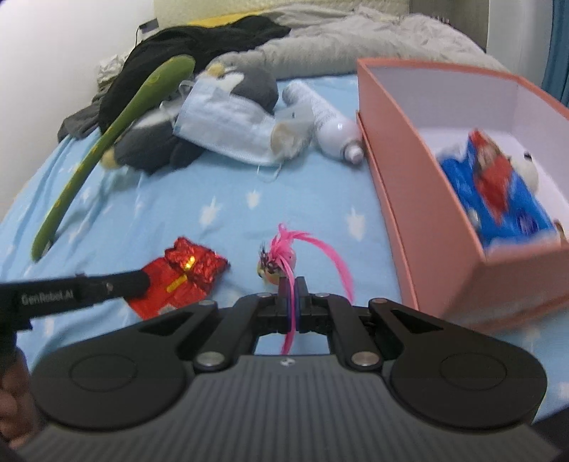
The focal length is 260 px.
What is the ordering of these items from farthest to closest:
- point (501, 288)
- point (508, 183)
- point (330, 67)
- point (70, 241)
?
point (330, 67) → point (70, 241) → point (508, 183) → point (501, 288)

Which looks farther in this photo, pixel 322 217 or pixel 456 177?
pixel 322 217

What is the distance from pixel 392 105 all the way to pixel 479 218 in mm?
112

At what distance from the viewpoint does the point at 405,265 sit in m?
0.18

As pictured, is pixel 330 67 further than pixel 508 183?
Yes

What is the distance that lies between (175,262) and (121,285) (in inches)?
2.08

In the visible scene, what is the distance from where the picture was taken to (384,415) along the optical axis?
37 millimetres

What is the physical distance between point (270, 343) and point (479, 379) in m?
0.17

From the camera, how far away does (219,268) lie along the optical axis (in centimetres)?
22.0

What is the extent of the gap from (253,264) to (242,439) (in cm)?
21.1

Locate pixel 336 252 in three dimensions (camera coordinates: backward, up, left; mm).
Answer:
(-239, -30, -44)

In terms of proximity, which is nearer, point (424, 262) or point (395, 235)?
point (424, 262)

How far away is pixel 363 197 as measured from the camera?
0.28 meters

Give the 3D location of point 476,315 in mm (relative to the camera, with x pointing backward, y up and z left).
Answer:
(-115, -54, -106)

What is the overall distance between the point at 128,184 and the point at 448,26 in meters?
1.29

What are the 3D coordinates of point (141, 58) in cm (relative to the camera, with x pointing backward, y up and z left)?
(-49.1, 40.1, 36.7)

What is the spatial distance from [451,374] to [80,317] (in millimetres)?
325

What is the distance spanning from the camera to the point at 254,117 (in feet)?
1.16

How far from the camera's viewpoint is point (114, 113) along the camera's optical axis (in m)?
0.53

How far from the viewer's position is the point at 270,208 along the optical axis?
0.30 m

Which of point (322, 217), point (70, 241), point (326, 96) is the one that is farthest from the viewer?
point (326, 96)

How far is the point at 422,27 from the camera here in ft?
2.51

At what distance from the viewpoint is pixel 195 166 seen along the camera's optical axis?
37.6 cm
